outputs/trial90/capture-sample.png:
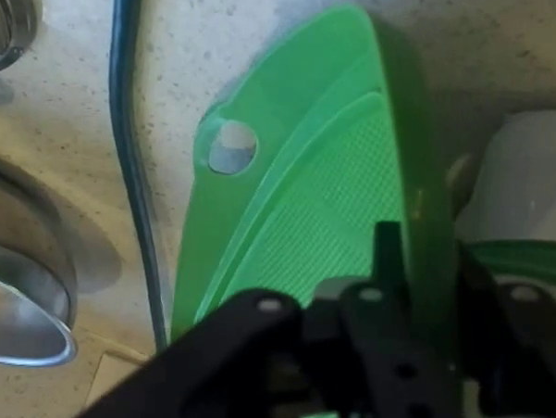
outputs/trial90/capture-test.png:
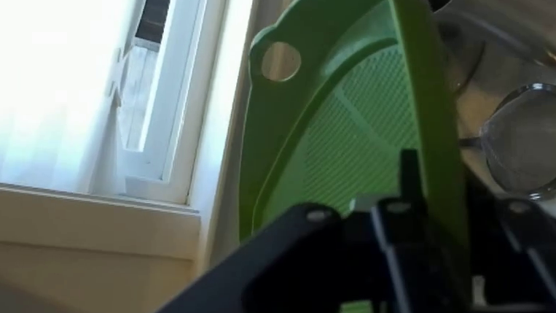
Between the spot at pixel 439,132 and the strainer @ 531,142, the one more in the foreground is the spot at pixel 439,132.
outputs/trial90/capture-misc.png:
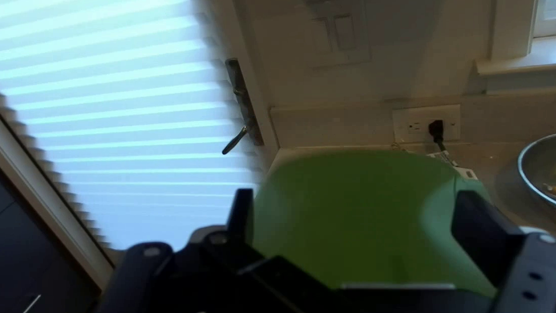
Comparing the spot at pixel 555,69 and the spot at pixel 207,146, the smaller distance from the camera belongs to the spot at pixel 555,69.
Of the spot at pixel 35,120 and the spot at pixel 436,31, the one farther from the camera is the spot at pixel 35,120.
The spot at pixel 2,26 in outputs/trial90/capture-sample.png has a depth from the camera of 25.8 cm.
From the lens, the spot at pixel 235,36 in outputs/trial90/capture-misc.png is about 75.9 cm away.
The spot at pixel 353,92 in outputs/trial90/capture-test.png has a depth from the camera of 24.4 cm.
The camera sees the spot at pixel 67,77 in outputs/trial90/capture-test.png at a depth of 66.0 cm.
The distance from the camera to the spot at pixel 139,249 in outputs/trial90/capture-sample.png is 41.0 cm.
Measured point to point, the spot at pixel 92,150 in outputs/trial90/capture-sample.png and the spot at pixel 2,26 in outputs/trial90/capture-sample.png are 10.0 cm apart.
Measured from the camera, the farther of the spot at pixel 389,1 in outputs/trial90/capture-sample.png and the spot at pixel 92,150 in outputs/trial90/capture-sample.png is the spot at pixel 92,150 in outputs/trial90/capture-sample.png.
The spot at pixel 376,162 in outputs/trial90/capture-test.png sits 22.1 cm from the camera.
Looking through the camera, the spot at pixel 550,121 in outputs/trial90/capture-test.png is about 40.6 cm away.
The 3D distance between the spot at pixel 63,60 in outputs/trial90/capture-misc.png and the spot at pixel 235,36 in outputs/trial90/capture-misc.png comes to 51.6 cm.
